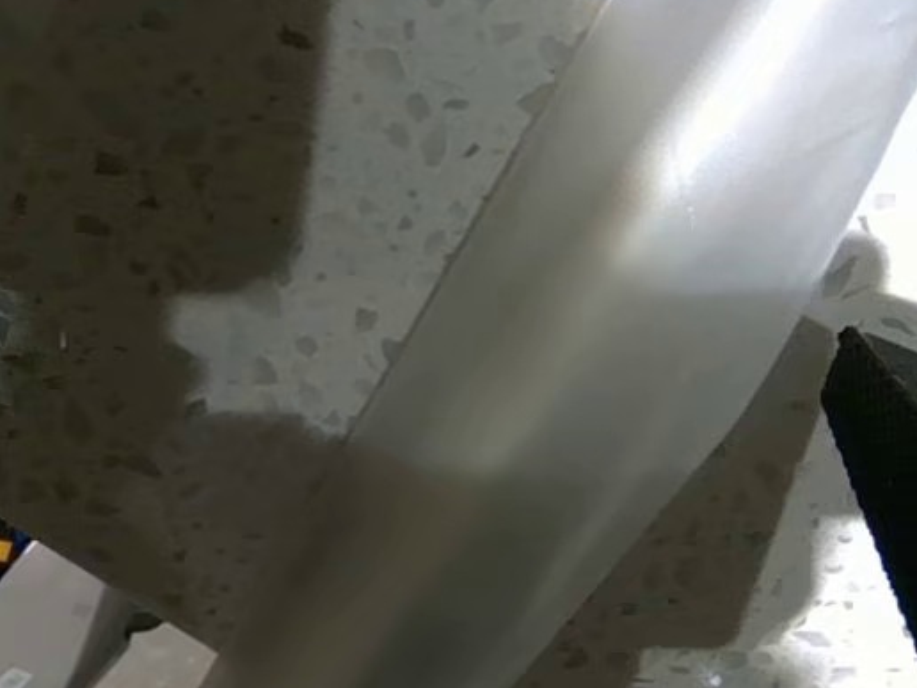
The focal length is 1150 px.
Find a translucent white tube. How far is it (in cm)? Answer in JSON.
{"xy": [667, 224], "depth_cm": 11.7}
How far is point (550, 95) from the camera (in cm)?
12.4
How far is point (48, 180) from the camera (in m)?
0.13
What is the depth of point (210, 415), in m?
0.14
